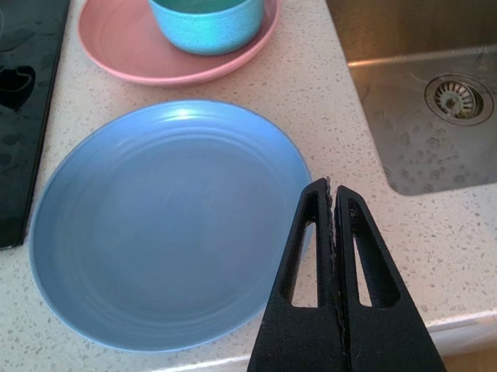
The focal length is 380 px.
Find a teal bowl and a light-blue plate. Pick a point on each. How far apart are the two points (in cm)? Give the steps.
Teal bowl: at (208, 23), depth ≈ 33.9 cm
Light-blue plate: at (164, 213), depth ≈ 30.1 cm
Difference in the image plane ≈ 17.2 cm
Depth difference = 33.9 − 30.1 = 3.8 cm
Straight-line distance = √(difference in the image plane² + depth difference²) = √(17.2² + 3.8²) = 17.6 cm
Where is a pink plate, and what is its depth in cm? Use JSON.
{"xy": [128, 46], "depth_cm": 39.1}
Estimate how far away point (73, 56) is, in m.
0.391
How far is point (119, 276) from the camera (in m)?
0.277
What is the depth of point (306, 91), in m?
0.370
